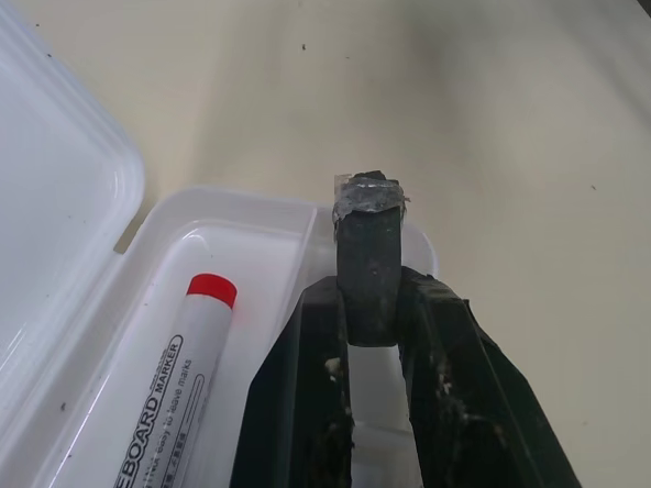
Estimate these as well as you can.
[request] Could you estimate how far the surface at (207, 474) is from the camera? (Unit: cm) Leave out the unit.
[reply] 10.4
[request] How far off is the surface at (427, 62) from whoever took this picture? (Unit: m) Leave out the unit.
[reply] 0.212
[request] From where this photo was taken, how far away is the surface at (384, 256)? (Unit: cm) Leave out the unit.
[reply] 9.1
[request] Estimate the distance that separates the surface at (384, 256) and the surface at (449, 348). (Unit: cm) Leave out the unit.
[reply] 2.7
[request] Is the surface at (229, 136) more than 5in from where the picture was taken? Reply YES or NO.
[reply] YES.
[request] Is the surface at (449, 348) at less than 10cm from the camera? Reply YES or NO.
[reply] YES.
